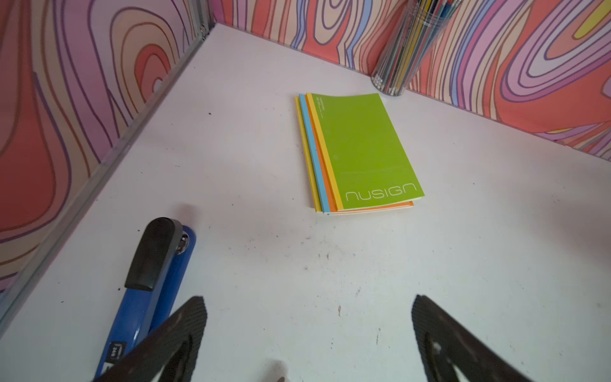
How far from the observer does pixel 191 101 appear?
356 millimetres

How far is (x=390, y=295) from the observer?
0.951 feet

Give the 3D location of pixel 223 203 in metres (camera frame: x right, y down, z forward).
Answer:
(-0.114, 0.020, 0.294)

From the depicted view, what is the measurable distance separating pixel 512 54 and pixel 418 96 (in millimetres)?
190

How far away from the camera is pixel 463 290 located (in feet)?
1.037

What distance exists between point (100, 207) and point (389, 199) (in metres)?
0.381

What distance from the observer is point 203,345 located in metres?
0.224

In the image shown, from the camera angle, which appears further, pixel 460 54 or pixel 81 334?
pixel 460 54

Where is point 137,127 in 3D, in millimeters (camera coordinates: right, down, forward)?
(-276, -93, 347)

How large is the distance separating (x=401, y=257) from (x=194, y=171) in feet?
1.063

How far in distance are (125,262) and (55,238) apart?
0.081 m

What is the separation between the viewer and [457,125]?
491 millimetres

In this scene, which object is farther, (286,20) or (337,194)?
(286,20)

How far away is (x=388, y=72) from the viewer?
0.454 meters

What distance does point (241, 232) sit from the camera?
282mm

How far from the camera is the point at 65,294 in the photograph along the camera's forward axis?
213 mm
